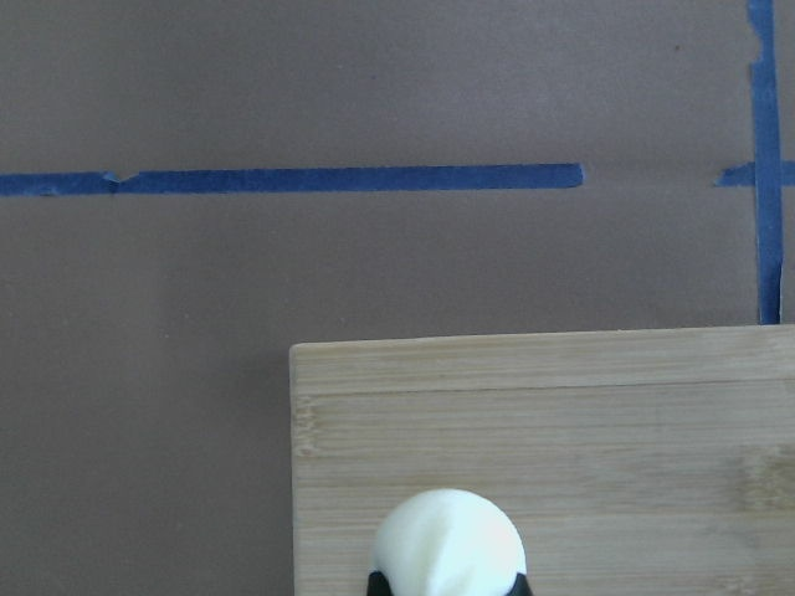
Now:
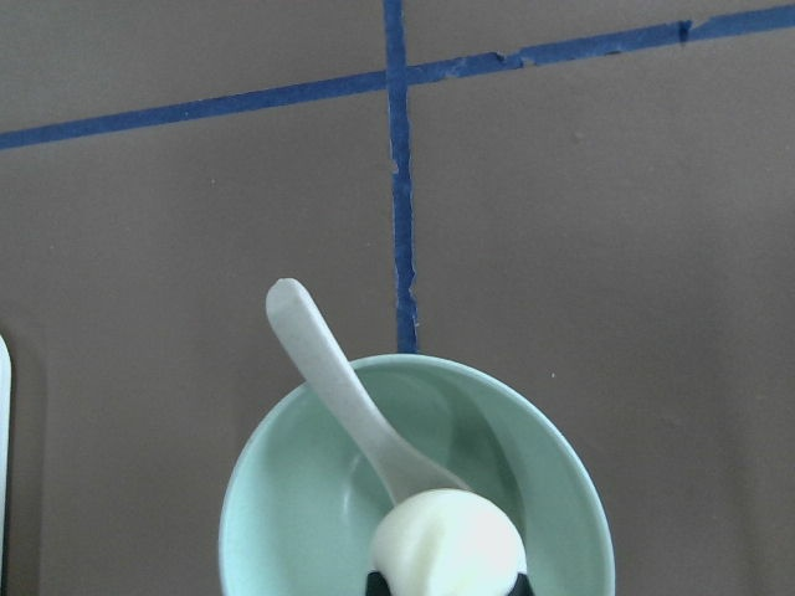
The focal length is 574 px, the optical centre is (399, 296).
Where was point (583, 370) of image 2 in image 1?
out of view
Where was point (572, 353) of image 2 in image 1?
out of view
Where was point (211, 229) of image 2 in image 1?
out of view
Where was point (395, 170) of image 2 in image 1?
out of view
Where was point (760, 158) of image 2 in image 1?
[163, 322]
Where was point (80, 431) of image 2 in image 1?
out of view
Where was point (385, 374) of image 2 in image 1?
out of view
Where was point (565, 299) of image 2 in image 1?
out of view
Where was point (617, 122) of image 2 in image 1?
[42, 269]
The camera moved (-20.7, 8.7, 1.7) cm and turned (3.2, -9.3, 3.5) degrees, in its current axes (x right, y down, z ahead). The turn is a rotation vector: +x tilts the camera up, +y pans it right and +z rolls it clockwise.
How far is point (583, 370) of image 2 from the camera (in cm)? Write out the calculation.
In image 1: out of view, so can't triangulate
Depth by eye ~ 24.4 cm
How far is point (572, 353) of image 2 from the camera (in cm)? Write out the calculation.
In image 1: out of view, so can't triangulate
Depth by eye ~ 24.6 cm
